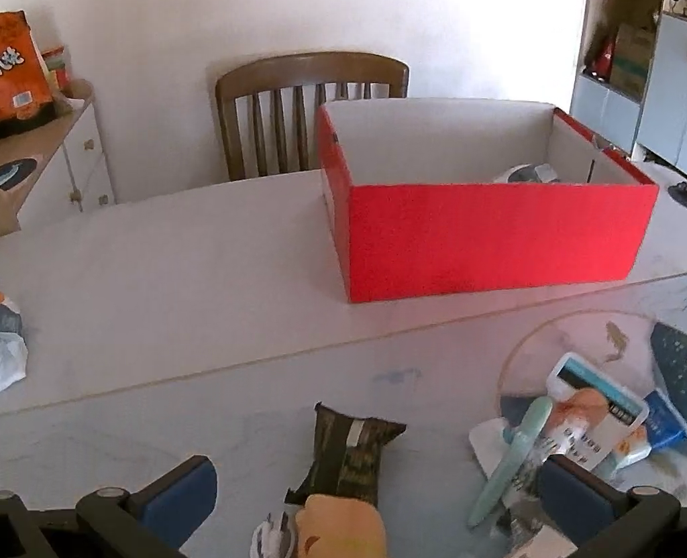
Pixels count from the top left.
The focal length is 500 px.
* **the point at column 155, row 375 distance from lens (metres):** 0.336
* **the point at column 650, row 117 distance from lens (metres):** 2.168
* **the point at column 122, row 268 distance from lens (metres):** 0.443
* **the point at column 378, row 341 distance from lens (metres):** 0.360
